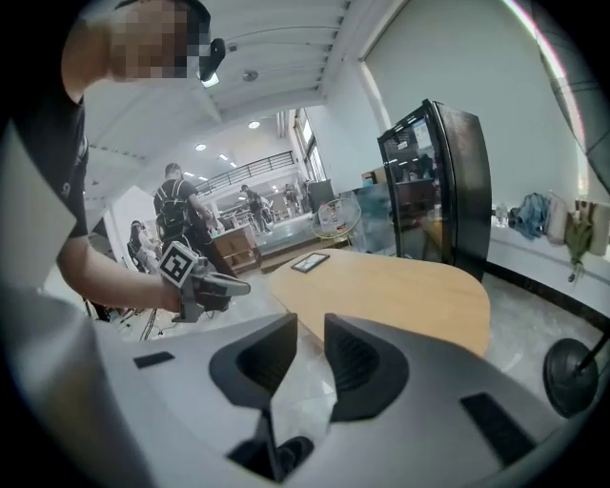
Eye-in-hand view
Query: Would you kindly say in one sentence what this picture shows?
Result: A fisheye view past two black gripper jaws shows a light wooden table with a small dark-framed flat object on it, a person with a blurred face holding a device with a square marker, a tall black glass-fronted cabinet, and other people in a large indoor space.
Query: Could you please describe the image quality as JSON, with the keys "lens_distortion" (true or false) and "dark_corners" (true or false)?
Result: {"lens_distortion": true, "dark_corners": true}
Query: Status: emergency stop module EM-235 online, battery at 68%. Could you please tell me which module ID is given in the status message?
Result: It is EM-235.
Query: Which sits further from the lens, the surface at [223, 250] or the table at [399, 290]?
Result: surface at [223, 250]
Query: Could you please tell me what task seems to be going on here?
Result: Someone seems to be using hand-held grippers at a table, perhaps to handle the flat object on it.
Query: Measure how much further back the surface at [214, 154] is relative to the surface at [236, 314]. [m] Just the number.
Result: 4.26
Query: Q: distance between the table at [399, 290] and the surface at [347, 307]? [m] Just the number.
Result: 0.19
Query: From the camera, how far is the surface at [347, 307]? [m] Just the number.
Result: 0.45
